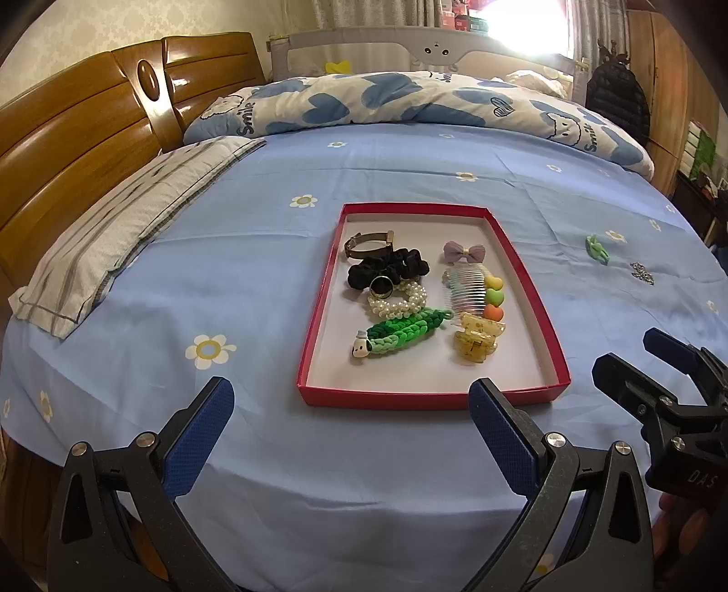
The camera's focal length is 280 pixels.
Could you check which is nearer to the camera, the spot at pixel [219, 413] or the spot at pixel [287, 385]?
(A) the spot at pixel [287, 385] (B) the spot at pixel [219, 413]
(B)
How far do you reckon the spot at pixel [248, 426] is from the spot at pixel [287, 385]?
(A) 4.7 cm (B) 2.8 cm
(A)
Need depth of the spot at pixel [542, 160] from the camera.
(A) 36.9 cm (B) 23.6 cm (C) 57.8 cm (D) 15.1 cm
(C)
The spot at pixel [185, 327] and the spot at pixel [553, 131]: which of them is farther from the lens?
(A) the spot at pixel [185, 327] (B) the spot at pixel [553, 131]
(B)
